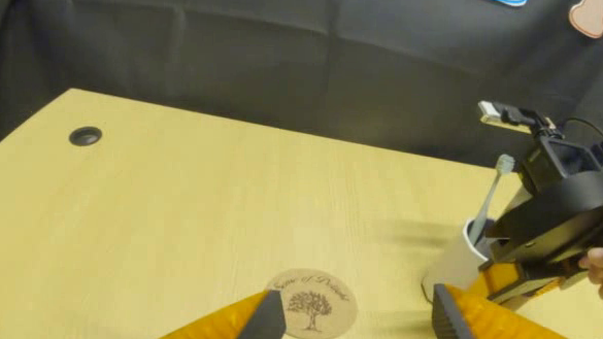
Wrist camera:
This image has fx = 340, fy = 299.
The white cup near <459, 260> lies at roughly 12.8 in from the camera.
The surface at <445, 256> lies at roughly 13.9 in from the camera.
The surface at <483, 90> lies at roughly 27.3 in from the camera.
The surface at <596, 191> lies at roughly 5.8 in from the camera.
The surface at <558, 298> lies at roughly 14.8 in from the camera.
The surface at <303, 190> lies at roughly 20.8 in from the camera.
